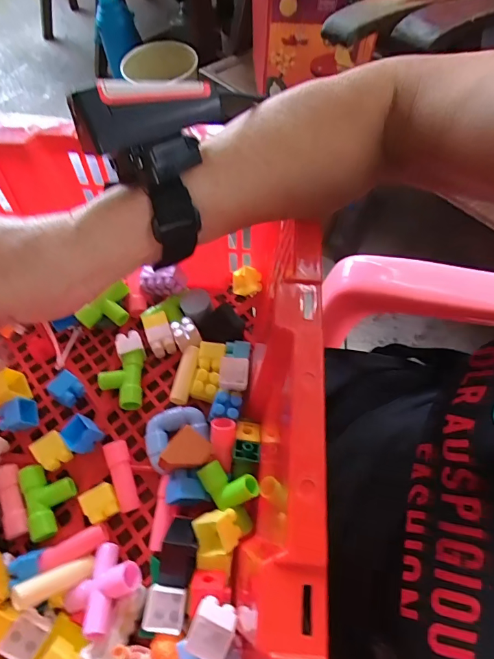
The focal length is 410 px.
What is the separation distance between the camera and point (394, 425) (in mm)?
370

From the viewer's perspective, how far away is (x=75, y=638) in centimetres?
28.6

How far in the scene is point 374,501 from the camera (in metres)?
0.311

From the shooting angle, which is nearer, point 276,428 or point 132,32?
point 276,428

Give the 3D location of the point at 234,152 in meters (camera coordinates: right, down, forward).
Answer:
(-0.007, -0.101, 0.233)

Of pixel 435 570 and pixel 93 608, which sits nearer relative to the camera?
pixel 435 570

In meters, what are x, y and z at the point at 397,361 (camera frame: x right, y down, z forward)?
(0.176, 0.037, 0.480)

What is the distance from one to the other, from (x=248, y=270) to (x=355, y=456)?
8.10 inches

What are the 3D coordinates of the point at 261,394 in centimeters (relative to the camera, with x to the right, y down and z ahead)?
(1.3, 5.6, 35.2)

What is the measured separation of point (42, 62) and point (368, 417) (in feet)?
5.755

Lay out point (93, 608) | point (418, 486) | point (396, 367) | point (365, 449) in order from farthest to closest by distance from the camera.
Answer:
point (396, 367) → point (365, 449) → point (93, 608) → point (418, 486)

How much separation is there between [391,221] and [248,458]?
0.354 m

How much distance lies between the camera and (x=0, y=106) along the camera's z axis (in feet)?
4.590

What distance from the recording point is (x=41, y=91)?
4.722ft

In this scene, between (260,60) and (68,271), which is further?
(260,60)

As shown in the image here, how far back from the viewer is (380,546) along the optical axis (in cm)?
29.1

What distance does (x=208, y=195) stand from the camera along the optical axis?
233 mm

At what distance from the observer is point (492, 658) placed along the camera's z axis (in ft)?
0.546

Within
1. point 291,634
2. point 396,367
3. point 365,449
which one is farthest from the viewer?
point 396,367

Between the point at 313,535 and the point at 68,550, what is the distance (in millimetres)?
214

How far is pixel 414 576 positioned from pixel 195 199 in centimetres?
23.1

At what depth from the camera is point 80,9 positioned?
5.238 ft
